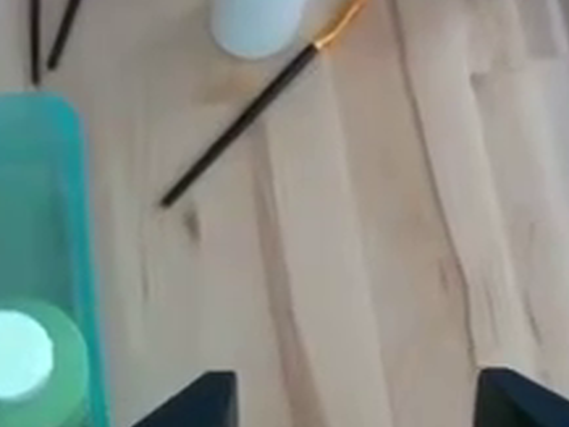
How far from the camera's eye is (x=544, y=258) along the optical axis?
19.55 inches

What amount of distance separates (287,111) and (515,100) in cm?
14.4

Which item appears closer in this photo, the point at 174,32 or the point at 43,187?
the point at 43,187

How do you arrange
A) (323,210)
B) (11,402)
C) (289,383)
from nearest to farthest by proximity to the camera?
(11,402) < (289,383) < (323,210)

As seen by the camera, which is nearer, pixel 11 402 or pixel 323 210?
pixel 11 402

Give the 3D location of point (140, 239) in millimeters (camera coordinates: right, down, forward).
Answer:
(-76, 14, 450)

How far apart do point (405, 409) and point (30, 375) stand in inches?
9.59

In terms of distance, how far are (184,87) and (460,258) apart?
18.2 centimetres

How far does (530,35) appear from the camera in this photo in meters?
0.544

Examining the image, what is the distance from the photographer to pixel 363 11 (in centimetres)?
52.3

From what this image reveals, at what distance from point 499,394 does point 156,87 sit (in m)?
0.403

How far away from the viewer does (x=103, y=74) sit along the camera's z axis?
1.558ft

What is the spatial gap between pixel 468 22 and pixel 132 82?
0.211 metres

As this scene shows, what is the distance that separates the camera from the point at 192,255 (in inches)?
17.83

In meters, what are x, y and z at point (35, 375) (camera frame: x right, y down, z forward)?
(-0.076, 0.050, 0.261)

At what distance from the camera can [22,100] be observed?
1.308ft

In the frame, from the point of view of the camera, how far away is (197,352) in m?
0.437

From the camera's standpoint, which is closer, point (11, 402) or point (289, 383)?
point (11, 402)

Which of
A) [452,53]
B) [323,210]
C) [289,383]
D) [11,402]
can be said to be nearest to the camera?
[11,402]

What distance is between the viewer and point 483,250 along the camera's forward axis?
49.0 centimetres

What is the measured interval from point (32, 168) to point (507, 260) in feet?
0.877

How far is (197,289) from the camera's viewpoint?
1.470 ft

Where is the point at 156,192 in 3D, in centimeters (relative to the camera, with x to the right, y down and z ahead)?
(-6.9, -1.1, 46.0)
